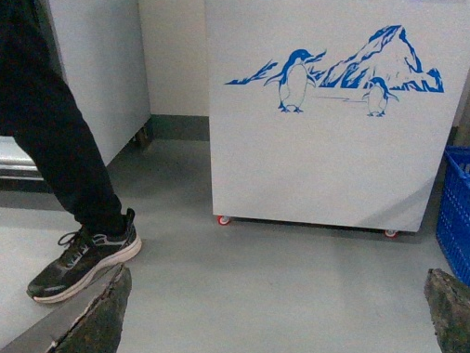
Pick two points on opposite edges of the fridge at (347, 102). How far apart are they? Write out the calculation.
Physical size ≈ 51.6 cm
Edge pixels: (210, 102), (459, 102)
Size in pixels = 459 - 210 = 249 px
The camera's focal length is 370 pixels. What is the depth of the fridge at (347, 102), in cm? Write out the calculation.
Distance = focal length * physical size / size in pixels = 370 * 51.6 / 249 = 76.7 cm
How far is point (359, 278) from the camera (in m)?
0.856
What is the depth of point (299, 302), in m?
0.800
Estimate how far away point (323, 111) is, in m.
0.790
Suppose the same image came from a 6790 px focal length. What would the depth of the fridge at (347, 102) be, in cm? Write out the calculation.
Distance = focal length * physical size / size in pixels = 6790 * 51.6 / 249 = 1407.1 cm
